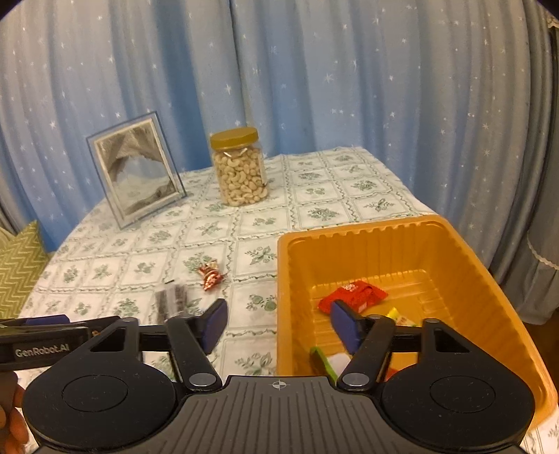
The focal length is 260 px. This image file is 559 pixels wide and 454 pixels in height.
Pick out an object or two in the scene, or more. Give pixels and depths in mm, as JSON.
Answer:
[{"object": "orange ribbed plastic tray", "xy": [464, 265], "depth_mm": 226}, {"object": "red crinkled packet", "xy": [360, 291], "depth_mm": 266}]

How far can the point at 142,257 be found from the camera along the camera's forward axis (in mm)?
412

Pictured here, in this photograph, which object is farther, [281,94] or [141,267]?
[281,94]

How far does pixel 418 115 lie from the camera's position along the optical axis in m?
0.719

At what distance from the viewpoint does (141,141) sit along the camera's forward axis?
1.583 feet

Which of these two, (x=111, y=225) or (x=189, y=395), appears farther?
(x=111, y=225)

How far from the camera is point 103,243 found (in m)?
0.471

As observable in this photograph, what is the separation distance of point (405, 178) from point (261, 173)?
0.633 m

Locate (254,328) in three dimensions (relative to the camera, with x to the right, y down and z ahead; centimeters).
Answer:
(-2.6, 9.5, 27.8)

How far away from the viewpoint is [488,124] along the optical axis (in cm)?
71.5

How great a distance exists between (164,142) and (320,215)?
0.381 metres

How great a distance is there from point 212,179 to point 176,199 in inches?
5.33

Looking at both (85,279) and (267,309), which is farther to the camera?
(85,279)

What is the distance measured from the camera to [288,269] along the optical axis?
256 mm

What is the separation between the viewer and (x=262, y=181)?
504 mm

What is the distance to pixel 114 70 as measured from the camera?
1.825 feet

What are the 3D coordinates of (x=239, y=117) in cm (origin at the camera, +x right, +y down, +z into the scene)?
(-11.2, -35.1, 67.7)

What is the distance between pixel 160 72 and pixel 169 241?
1.804 ft
